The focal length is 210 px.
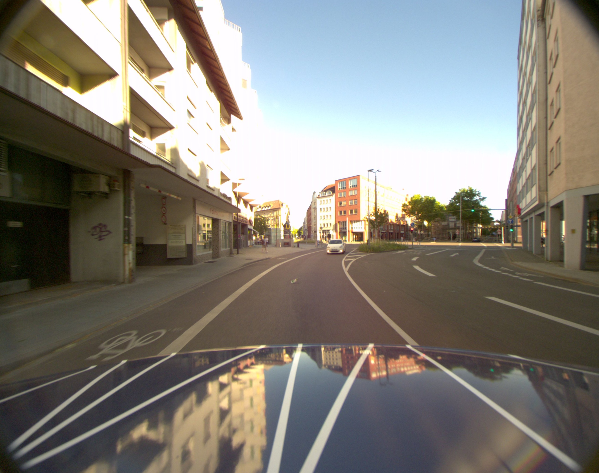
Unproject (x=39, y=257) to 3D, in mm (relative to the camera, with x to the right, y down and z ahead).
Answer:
(-7208, 518, 5813)

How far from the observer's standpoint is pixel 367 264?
13.0 m

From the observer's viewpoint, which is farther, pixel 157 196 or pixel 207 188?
pixel 207 188

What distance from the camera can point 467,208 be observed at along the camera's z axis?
7472cm

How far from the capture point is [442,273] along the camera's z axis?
9729mm

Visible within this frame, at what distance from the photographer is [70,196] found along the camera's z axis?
6.54 metres

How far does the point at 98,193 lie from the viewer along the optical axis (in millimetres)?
6352

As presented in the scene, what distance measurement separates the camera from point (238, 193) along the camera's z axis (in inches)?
997

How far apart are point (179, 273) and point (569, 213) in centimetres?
1843

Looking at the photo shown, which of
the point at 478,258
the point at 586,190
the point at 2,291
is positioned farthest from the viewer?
the point at 478,258

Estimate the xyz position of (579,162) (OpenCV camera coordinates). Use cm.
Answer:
(1253, -345, 946)

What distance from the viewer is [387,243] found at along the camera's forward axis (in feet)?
97.2

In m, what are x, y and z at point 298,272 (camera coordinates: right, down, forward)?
(-0.09, 1.68, 10.61)

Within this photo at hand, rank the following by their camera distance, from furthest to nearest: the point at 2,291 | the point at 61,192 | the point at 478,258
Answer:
the point at 478,258 → the point at 61,192 → the point at 2,291

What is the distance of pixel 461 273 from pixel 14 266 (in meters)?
15.7

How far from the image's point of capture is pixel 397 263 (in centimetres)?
1348

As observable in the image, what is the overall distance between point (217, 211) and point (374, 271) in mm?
11564

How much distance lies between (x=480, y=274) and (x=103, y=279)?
590 inches

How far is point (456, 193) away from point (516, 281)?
80163 mm

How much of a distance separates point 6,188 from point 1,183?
0.46ft

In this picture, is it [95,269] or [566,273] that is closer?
[95,269]

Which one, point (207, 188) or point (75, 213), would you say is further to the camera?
point (207, 188)

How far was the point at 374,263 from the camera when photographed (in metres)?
13.4
